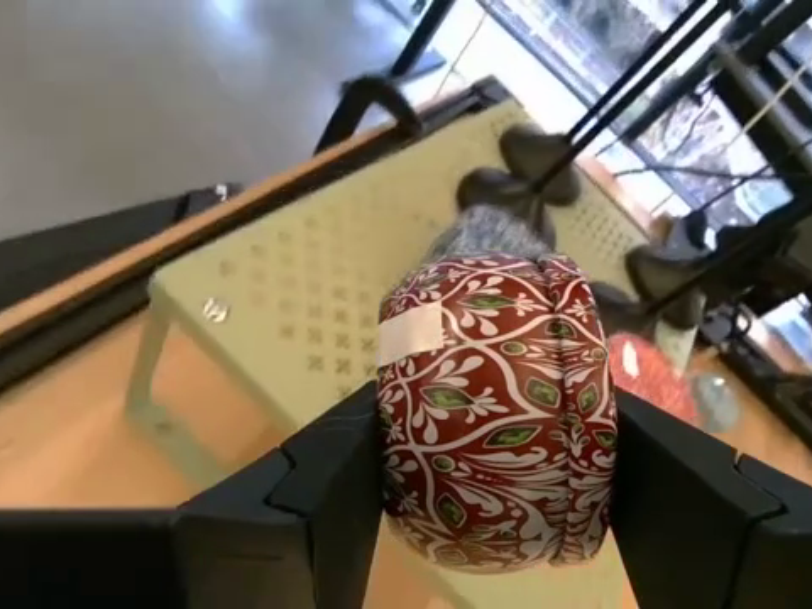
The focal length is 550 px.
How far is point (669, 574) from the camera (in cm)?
7.4
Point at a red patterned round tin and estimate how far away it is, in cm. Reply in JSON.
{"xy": [491, 406], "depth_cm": 8.4}
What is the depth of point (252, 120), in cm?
168.9
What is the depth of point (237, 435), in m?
0.312
